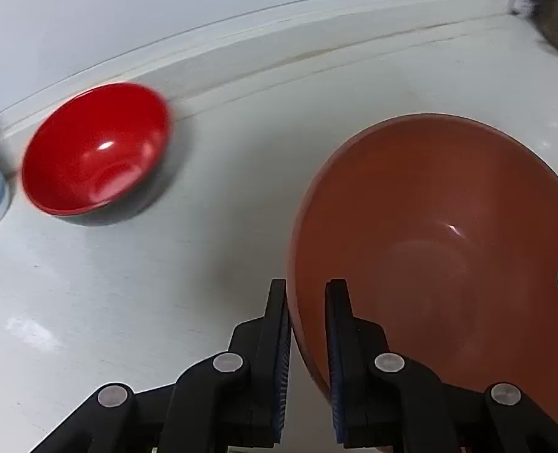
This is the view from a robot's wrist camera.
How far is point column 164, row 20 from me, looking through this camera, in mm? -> 255 mm
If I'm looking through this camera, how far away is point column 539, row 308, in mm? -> 114 mm
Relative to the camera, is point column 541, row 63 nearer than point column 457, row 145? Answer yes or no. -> no
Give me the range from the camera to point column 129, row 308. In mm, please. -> 217 mm
